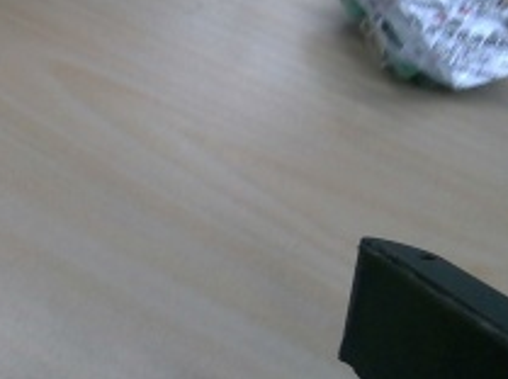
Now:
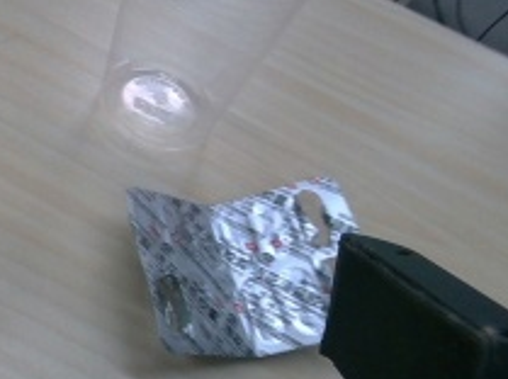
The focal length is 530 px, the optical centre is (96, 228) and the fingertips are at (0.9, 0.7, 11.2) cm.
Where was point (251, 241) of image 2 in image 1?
[439, 13]
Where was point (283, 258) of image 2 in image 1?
[471, 20]
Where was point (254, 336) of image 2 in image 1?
[451, 75]
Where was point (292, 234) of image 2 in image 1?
[478, 2]
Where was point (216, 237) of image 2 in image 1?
[404, 13]
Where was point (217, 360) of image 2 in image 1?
[426, 81]
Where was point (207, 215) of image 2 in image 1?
out of view
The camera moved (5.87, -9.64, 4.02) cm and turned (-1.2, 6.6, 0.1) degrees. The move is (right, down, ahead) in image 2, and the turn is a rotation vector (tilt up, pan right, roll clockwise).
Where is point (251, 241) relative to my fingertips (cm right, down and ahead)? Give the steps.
Match in image 1: (439, 13)
Lens distortion: small
Without the rotation = (439, 13) rotated by (1.2, -6.6, -0.1) degrees = (360, 14)
Parallax in y = 14 - 241 = -227 px
Pixels from centre = 14 - 228 = -214 px
Depth = (focal length * move down - pixels from centre * move ahead) / parallax = (530 * (-9.64) - (-214) * 4.02) / (-227) = (-5109.2 - (-860.28)) / (-227) = -4248.92 / (-227) = 18.7 cm
Right of the camera = (x - centre x) * depth / focal length = (251 - 96) * 18.7 / 530 = 5.5 cm
Down from the camera = (y - centre y) * depth / focal length = (241 - 228) * 18.7 / 530 = 0.5 cm
From the fingertips = (right, down, depth) - fingertips = (5.5, 0.5, 18.7) - (0.9, 0.7, 11.2) = (4.6, -0.2, 7.5) cm
Between the fingers? no
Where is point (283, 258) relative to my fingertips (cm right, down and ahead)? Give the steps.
Match in image 1: (471, 20)
Lens distortion: small
Without the rotation = (471, 20) rotated by (1.2, -6.6, -0.1) degrees = (388, 22)
Parallax in y = 22 - 258 = -236 px
Pixels from centre = 22 - 228 = -206 px
Depth = (focal length * move down - pixels from centre * move ahead) / parallax = (530 * (-9.64) - (-206) * 4.02) / (-236) = (-5109.2 - (-828.12)) / (-236) = -4281.08 / (-236) = 18.1 cm
Right of the camera = (x - centre x) * depth / focal length = (283 - 96) * 18.1 / 530 = 6.4 cm
Down from the camera = (y - centre y) * depth / focal length = (258 - 228) * 18.1 / 530 = 1.0 cm
From the fingertips = (right, down, depth) - fingertips = (6.4, 1.0, 18.1) - (0.9, 0.7, 11.2) = (5.5, 0.3, 6.9) cm
Between the fingers? no
